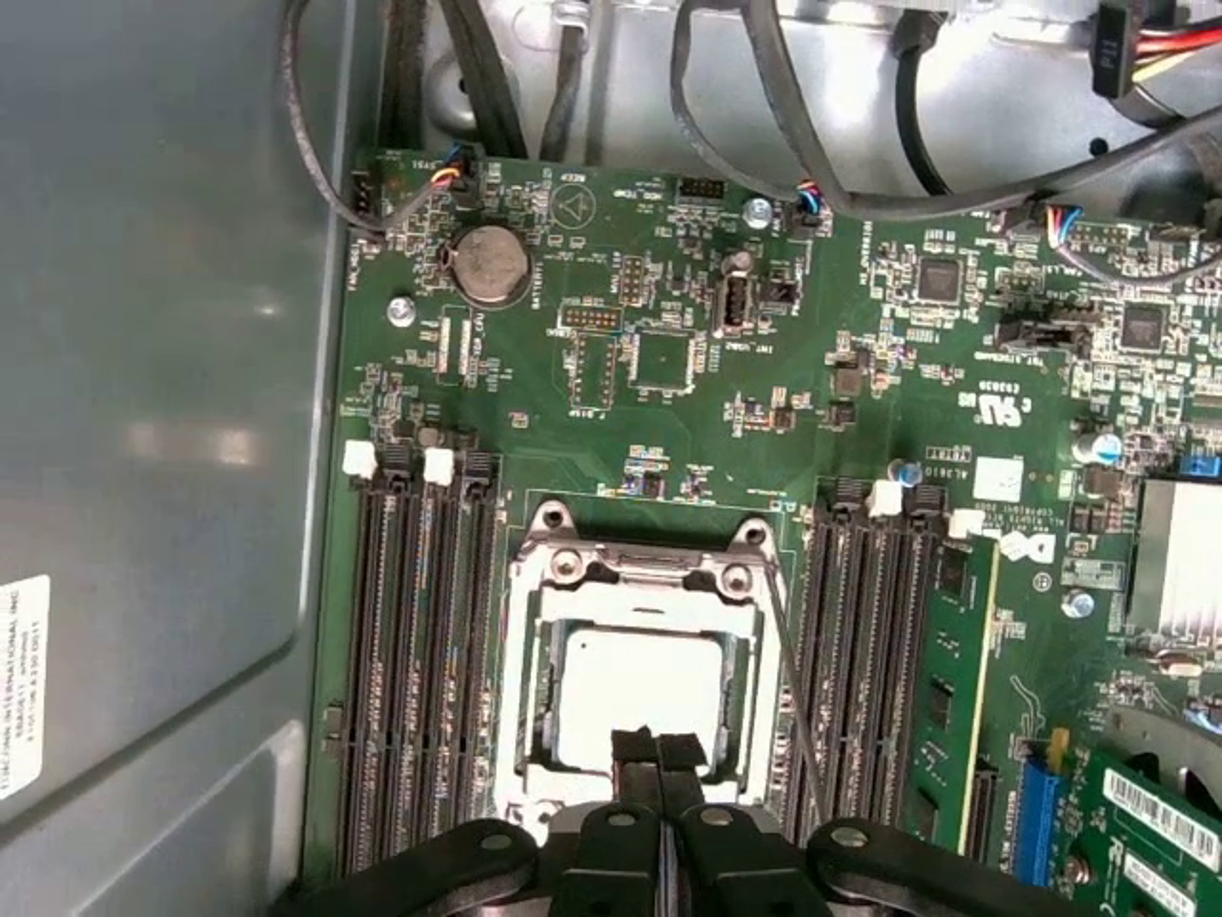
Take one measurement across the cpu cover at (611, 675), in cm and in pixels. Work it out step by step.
Real size ~ 8.2 cm
Opposite edges: (501, 668), (798, 687)
Size in pixels = sqrt((798 - 501)**2 + (687 - 668)**2) = 298 px
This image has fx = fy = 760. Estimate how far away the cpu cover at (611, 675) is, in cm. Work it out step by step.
Distance from the camera = focal length * real size / size in pixels = 760 * 8.2 / 298 = 20.9 cm
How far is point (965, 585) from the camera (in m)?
0.187
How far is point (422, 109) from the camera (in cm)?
22.0
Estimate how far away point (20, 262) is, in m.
0.098
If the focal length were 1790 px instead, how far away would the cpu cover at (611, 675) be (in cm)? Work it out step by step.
Distance from the camera = focal length * real size / size in pixels = 1790 * 8.2 / 298 = 49.3 cm
